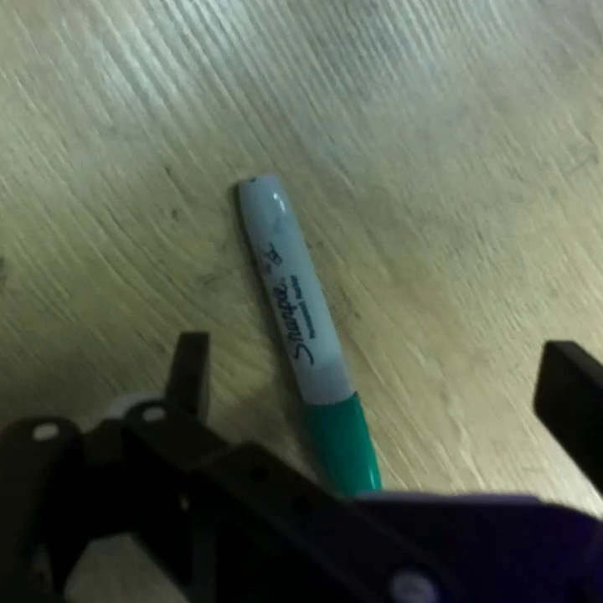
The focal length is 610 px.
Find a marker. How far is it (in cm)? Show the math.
Location: (336, 421)
Edges: (283, 343), (334, 328)
Size in pixels = √((334 - 283)² + (343 - 328)²) = 53 px
True size ≈ 2.0 cm
Depth = focal length · true size / size in pixels = 610 · 2.0 / 53 = 23.0 cm
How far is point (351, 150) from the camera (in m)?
0.236
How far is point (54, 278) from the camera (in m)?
0.221
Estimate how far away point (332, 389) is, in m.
0.234
